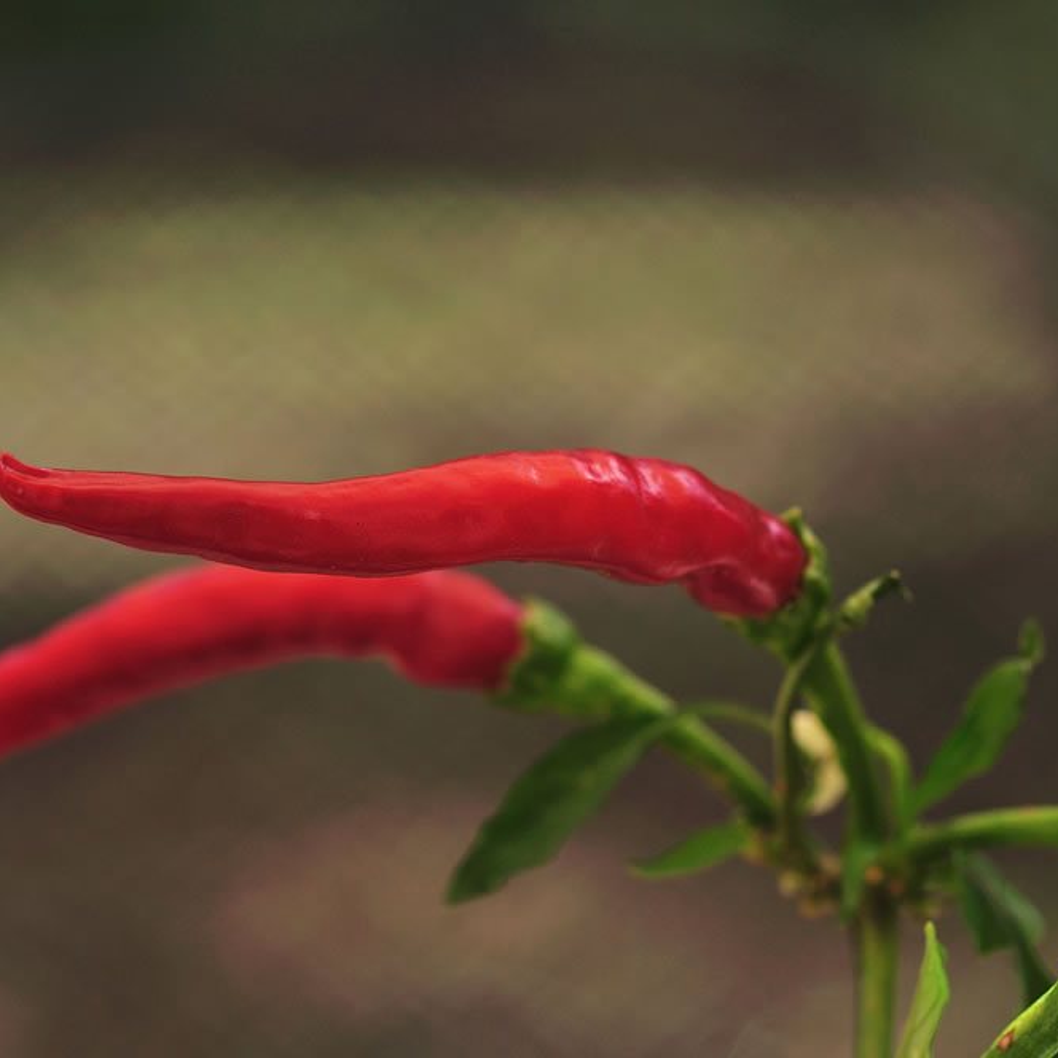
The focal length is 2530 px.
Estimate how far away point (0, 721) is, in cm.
25.4
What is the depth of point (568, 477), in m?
0.207
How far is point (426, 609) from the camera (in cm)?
25.4
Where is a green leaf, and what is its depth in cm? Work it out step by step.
Position in the image: (552, 803)
Edge pixels: (448, 899), (673, 719)
Size in pixels = sqrt((673 - 448)^2 + (899 - 719)^2) = 288 px
True size: about 2.7 cm
Distance = focal length * true size / size in pixels = 2530 * 2.7 / 288 = 23.7 cm
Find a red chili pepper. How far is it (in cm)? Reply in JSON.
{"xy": [443, 520], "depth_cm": 19.9}
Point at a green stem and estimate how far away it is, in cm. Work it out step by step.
Position in the image: (623, 698)
Edge pixels: (528, 647), (773, 800)
Size in pixels = sqrt((773 - 528)^2 + (800 - 647)^2) = 289 px
True size: about 2.9 cm
Distance = focal length * true size / size in pixels = 2530 * 2.9 / 289 = 25.4 cm
